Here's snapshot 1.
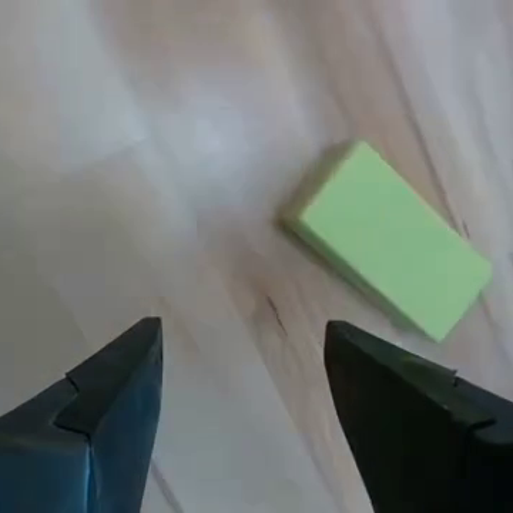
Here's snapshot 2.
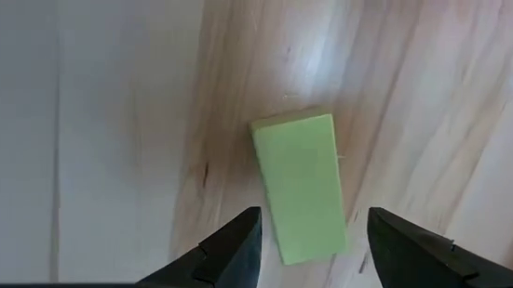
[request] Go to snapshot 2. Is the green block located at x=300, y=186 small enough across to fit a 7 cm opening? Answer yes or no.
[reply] yes
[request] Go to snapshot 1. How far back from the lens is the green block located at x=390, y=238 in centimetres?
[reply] 13.6
